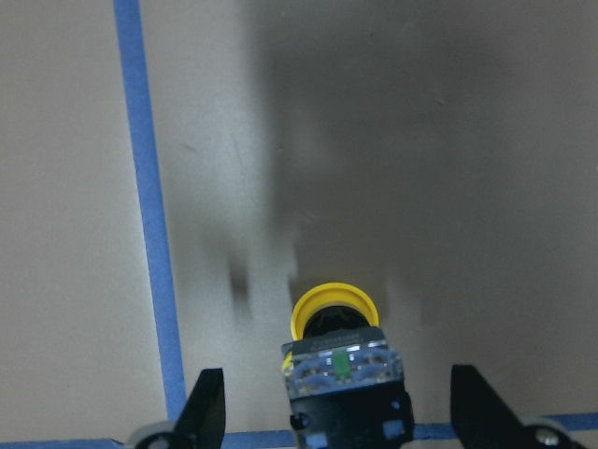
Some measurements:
Estimate the true distance between the spot at pixel (26, 41) and the spot at pixel (345, 267). No need to be exact.
about 16 centimetres

How far from the camera would you say the spot at pixel (186, 299) is? No need to be exact.
about 20 centimetres

Need depth of the spot at pixel (345, 267) from the camera. No need to be exact.
about 20 centimetres

How far into the scene is the spot at pixel (26, 41), counting from the camera? No need to be exact.
about 17 centimetres

Give me the depth of the spot at pixel (434, 160). No need to be exact.
about 19 centimetres

Guess how far the spot at pixel (483, 122) is from the lens. No need to be exact.
about 18 centimetres

Along the viewing direction, how far away is the spot at pixel (231, 253)? No need to be exact.
about 19 centimetres

